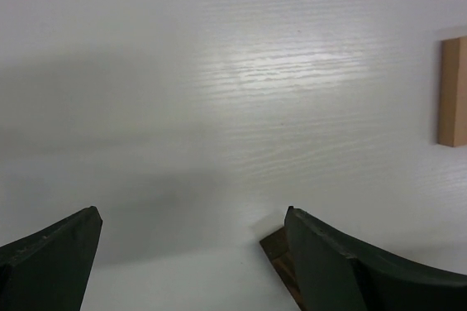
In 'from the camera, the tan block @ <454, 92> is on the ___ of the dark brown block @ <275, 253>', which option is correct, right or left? Right.
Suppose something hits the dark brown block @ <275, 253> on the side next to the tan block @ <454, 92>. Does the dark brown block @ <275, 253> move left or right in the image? Left.
